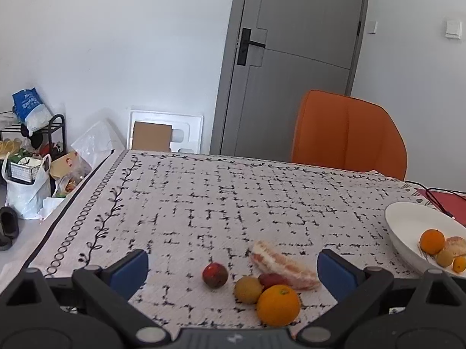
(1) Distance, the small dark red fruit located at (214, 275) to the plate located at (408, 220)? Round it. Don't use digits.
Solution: Thirty-five centimetres.
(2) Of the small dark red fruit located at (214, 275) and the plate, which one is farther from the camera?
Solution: The plate.
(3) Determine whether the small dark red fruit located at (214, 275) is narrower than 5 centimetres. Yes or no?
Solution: Yes.
